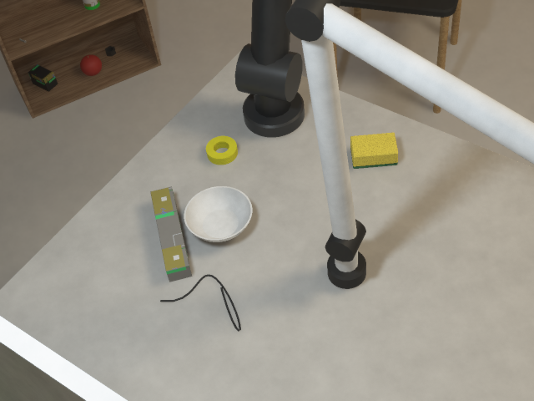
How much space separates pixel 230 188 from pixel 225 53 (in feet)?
5.955

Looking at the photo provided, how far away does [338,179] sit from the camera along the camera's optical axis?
1284 millimetres

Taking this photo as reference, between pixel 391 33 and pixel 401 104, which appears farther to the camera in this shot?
pixel 391 33

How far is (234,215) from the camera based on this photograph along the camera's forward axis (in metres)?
1.611

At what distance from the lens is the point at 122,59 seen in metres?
3.353

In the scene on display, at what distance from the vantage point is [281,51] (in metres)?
1.624

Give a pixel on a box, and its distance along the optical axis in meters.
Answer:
(170, 235), 1.555 meters

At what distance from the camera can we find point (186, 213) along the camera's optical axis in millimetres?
1584

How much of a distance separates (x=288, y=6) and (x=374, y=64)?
59.4 centimetres

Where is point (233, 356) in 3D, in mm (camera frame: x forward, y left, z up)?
(1422, 57, -264)

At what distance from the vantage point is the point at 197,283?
1.519 metres

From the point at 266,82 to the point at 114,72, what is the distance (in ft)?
5.897

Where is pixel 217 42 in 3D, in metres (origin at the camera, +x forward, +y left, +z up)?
(3.384, 0.201, 0.639)

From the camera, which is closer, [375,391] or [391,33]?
[375,391]

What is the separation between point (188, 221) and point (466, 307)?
531 millimetres

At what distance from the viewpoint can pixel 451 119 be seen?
2.994m

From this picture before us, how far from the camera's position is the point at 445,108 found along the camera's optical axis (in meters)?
1.002

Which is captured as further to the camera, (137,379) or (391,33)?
(391,33)
